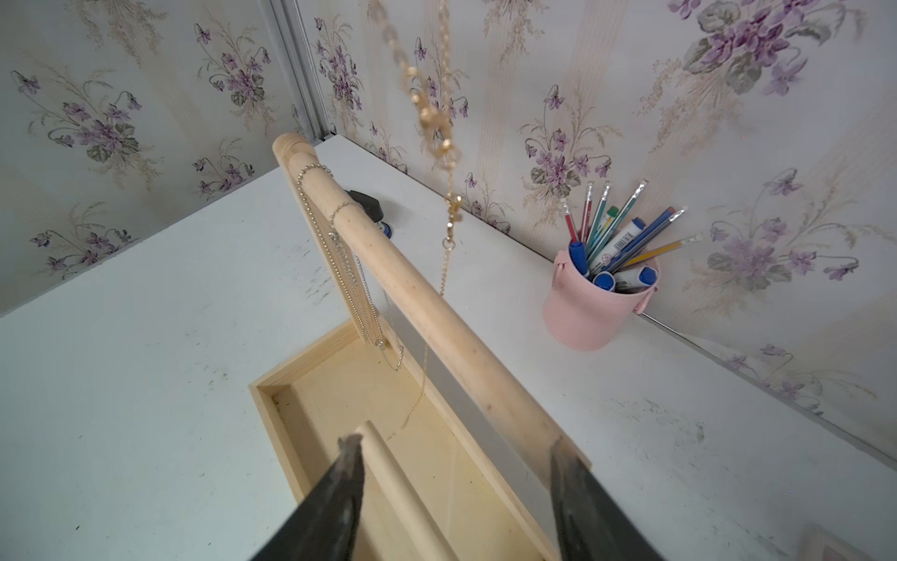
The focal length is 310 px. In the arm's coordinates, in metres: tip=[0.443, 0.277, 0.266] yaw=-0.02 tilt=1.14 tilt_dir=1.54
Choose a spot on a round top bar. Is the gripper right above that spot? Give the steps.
Round top bar: at (437, 316)
Where the gripper would land: (446, 520)
Error right in the picture: about -0.007 m
Error up in the picture: about 0.053 m
Picture right, in the arm's axes = (cos(yaw), sin(yaw)) = (cos(-0.02), sin(-0.02)) = (1.000, -0.020)
Picture up, in the arm's axes = (-sin(yaw), cos(yaw)) = (0.020, 1.000)
Move = error right * picture right + error up * picture up = -0.007 * (1.000, -0.020) + 0.053 * (0.020, 1.000) = (-0.006, 0.053) m
Goal = tip + move = (0.443, 0.277) + (-0.006, 0.053) = (0.437, 0.330) m
Length of the move = sqrt((-0.006)^2 + 0.053^2) = 0.053 m
Lined up (within 0.02 m)? 0.053 >= 0.02, so no
